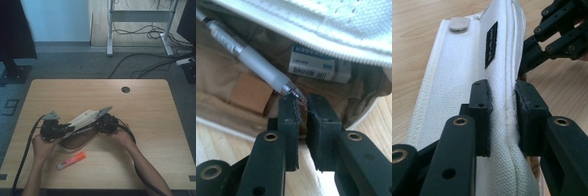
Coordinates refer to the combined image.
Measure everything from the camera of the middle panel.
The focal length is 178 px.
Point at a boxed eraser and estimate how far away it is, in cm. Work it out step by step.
Pixel: (317, 66)
Opposite edges: (290, 57), (350, 74)
Span in pixels = sqrt((350 - 290)^2 + (74 - 57)^2) = 62 px
True span: about 4.3 cm
Distance = focal length * true span / span in pixels = 178 * 4.3 / 62 = 12.3 cm
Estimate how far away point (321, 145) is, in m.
0.069
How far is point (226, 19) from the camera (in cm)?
14.5
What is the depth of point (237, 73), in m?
0.133
